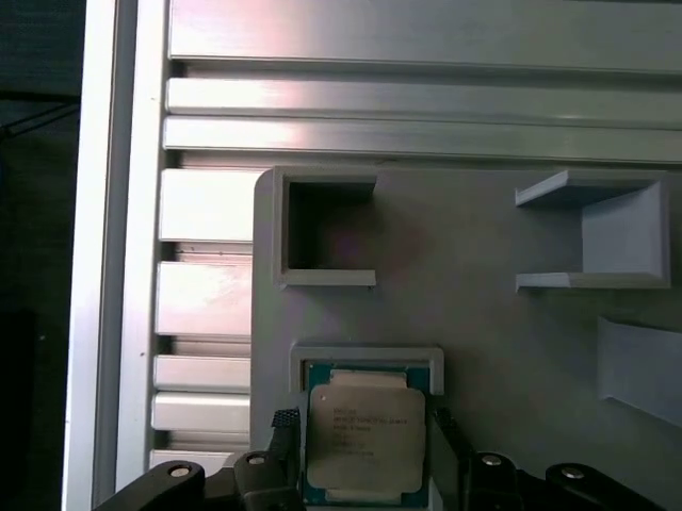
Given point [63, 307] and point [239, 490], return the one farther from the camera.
Point [63, 307].

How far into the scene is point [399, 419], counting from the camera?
15.5 cm.

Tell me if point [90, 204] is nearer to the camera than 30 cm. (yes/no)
Yes.

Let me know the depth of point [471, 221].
17.4 cm.

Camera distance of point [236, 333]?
17.9 cm.

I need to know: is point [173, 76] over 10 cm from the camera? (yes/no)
Yes.

